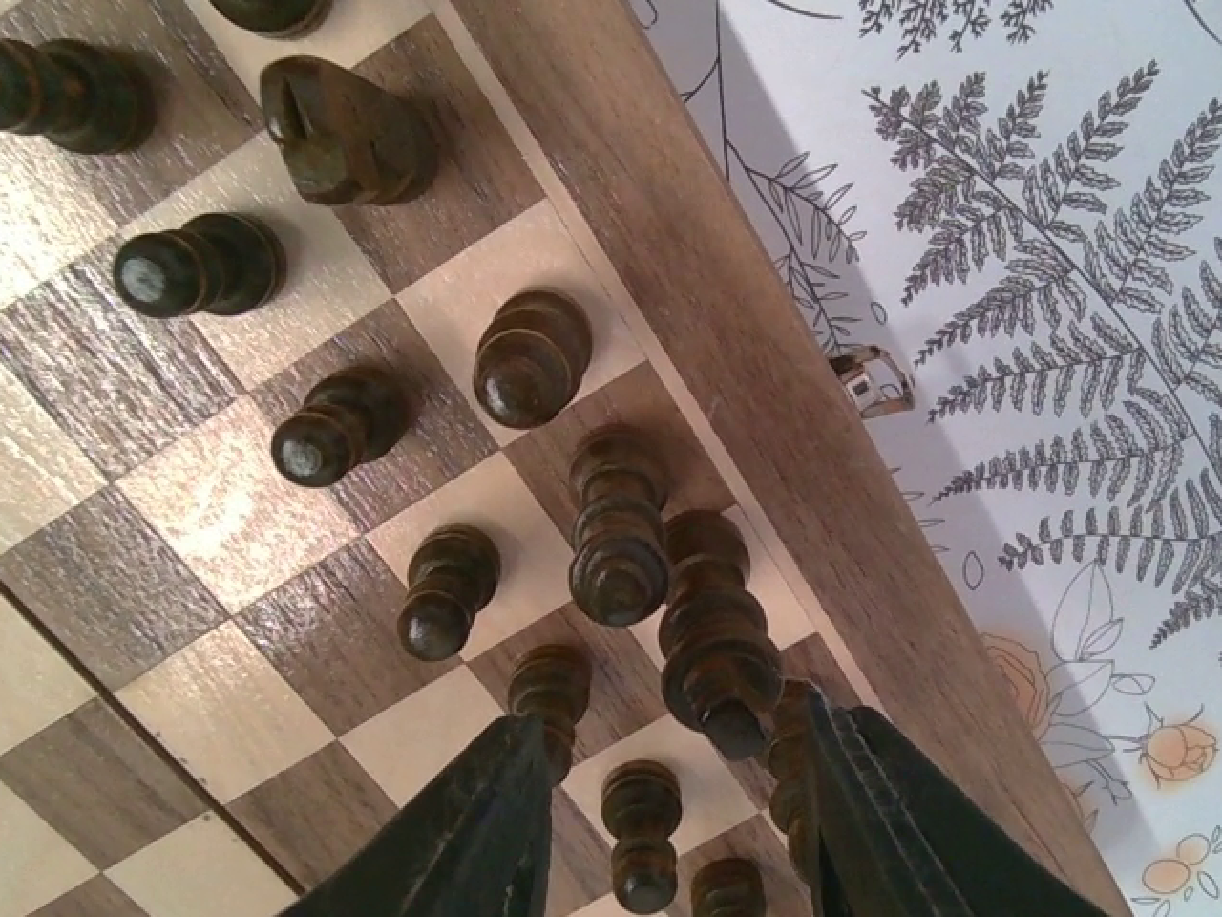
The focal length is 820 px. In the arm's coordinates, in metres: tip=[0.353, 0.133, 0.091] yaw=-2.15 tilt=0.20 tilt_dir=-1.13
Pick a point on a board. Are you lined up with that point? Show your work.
Board: at (159, 721)
Spot straight below the gripper: (691, 744)
Gap right in the image: about -0.096 m
Gap up in the image: about -0.027 m (as if seen from straight overhead; perspective puts the point's pixel above the landing spot)
Image right, in the arm's axes = (cos(yaw), sin(yaw)) = (cos(-2.15), sin(-2.15)) = (-0.547, -0.837)
Image up, in the arm's axes = (-sin(yaw), cos(yaw)) = (0.837, -0.547)
Move = gap right * image right + gap up * image up = -0.096 * (-0.547, -0.837) + (-0.027) * (0.837, -0.547) = (0.030, 0.095) m
Target = tip + move = (0.353, 0.133) + (0.030, 0.095) = (0.383, 0.228) m
Length of the move = sqrt(0.030^2 + 0.095^2) = 0.100 m
Lined up (within 0.02 m)? 0.100 >= 0.02, so no
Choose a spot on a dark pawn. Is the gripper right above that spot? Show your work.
Dark pawn: at (63, 90)
Spot straight below the gripper: (691, 744)
Gap right in the image: about -0.079 m
Gap up in the image: about 0.079 m
Image right, in the arm's axes = (cos(yaw), sin(yaw)) = (cos(-2.15), sin(-2.15)) = (-0.547, -0.837)
Image up, in the arm's axes = (-sin(yaw), cos(yaw)) = (0.837, -0.547)
Move = gap right * image right + gap up * image up = -0.079 * (-0.547, -0.837) + 0.079 * (0.837, -0.547) = (0.109, 0.023) m
Target = tip + move = (0.353, 0.133) + (0.109, 0.023) = (0.462, 0.156) m
Length of the move = sqrt(0.109^2 + 0.023^2) = 0.111 m
Lined up (within 0.02 m)? 0.111 >= 0.02, so no
